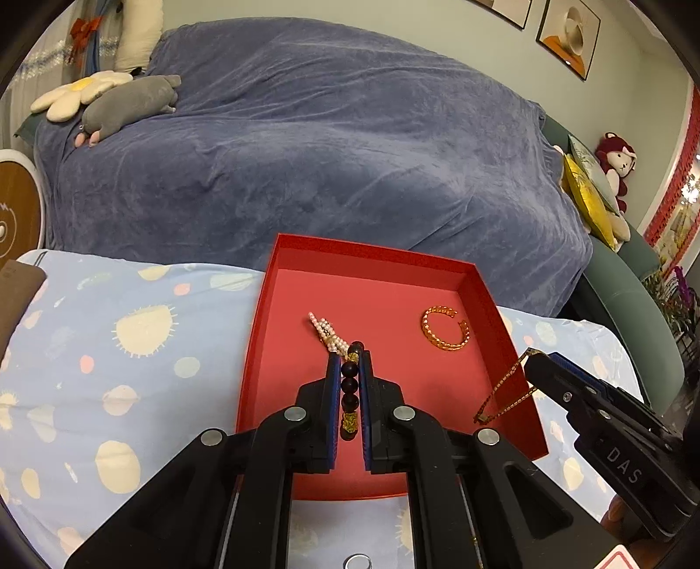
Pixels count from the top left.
depth reading for point (237, 251)	69.2 cm.
depth reading for point (446, 494)	4.2 cm.
point (181, 281) / point (528, 310) distance	102.5 cm.
